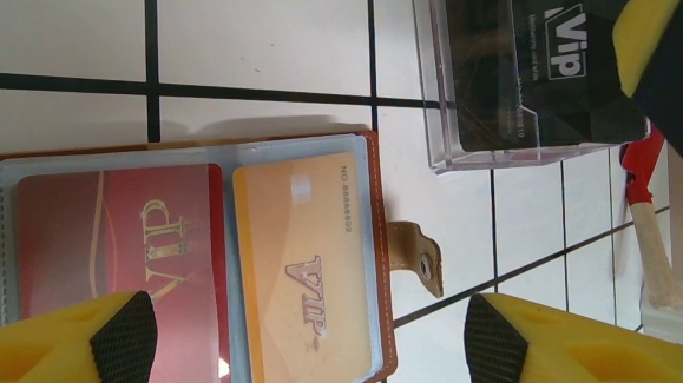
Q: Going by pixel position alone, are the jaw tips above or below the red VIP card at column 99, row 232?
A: below
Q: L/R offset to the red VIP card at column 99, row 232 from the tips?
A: 5.3 centimetres to the left
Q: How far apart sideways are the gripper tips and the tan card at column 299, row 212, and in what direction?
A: 0.3 centimetres to the left
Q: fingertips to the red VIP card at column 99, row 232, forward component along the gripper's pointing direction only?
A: ~2.6 centimetres
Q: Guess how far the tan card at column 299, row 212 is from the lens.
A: ~15.9 centimetres
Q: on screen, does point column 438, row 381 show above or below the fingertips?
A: below
